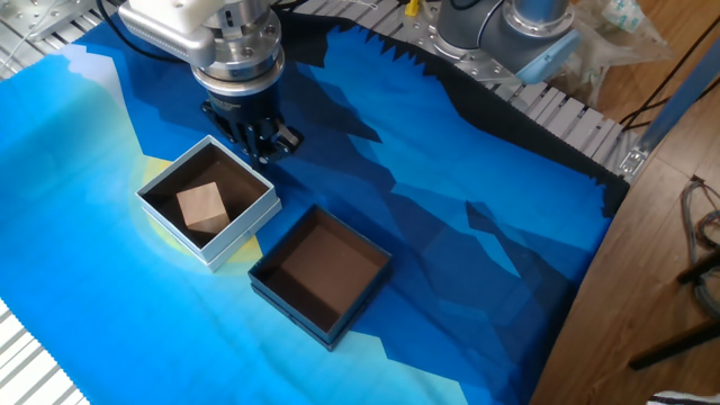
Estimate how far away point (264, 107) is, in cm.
51.7
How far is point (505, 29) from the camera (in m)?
0.860
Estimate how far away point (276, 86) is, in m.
0.517
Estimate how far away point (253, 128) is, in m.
0.551
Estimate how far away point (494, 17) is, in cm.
88.6
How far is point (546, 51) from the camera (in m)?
0.844
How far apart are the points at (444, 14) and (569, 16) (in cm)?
23.3
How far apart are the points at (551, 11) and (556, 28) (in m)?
0.040
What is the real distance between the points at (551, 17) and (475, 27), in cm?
15.2
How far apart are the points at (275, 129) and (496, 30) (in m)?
0.518
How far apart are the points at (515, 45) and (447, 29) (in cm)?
16.2
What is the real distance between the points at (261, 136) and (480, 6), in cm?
52.9
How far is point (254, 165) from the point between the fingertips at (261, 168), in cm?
1.8
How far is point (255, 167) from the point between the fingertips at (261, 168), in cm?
1.9
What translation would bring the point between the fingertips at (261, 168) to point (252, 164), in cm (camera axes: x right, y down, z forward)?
-0.7, -0.3, -1.8
